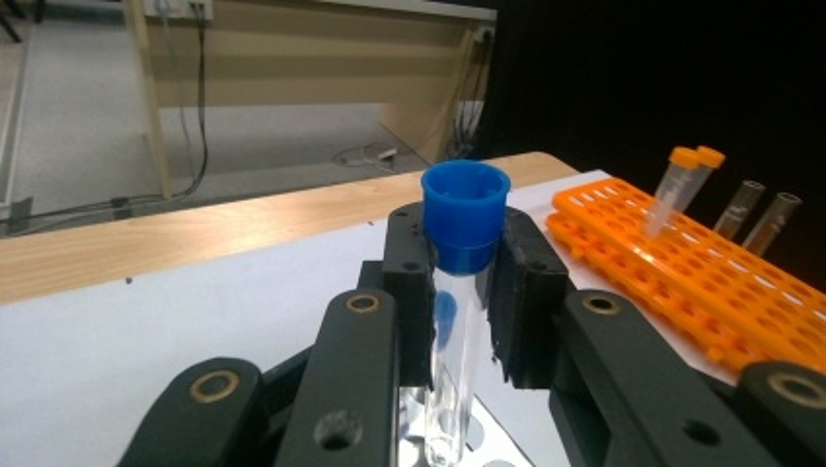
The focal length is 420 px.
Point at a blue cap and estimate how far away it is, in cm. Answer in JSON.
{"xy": [468, 234], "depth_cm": 8.8}
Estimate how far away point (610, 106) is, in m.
1.240
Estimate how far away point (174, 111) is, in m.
1.407
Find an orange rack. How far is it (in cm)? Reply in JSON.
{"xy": [745, 310], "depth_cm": 32.6}
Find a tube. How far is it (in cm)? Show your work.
Location: (749, 191)
Edge pixels: (723, 234), (755, 183)
Apparent size = sqrt((755 - 723)^2 + (234 - 183)^2) = 60 px
Real size ≈ 5.1 cm
Depth = focal length * real size / apparent size = 420 * 5.1 / 60 = 35.7 cm
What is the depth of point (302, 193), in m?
0.466
